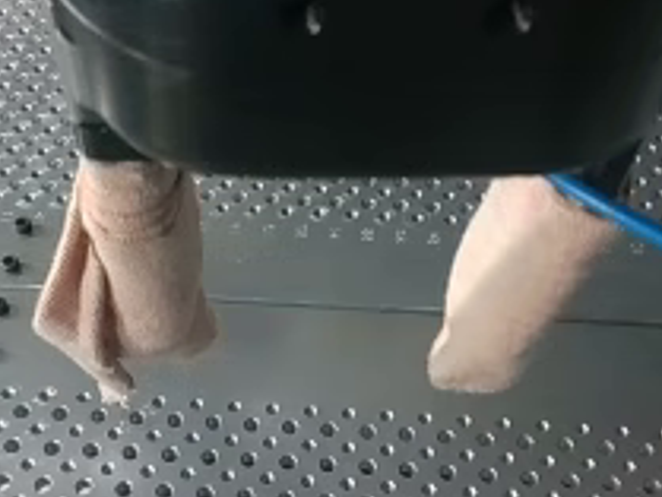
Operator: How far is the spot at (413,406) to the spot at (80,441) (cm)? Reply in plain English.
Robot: Around 17.2cm, point to point.
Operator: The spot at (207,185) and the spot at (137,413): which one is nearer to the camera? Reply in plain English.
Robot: The spot at (137,413) is nearer.
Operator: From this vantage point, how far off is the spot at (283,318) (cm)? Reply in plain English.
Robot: Maybe 53.6cm.
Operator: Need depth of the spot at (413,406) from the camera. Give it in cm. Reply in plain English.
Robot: Estimated at 50.5cm.
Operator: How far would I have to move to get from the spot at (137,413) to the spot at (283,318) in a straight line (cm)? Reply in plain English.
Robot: Roughly 9.7cm.
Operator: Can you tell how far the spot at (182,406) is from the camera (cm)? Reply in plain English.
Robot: Roughly 49.7cm from the viewpoint.
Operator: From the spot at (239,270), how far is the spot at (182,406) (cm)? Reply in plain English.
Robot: Roughly 9.5cm in a straight line.
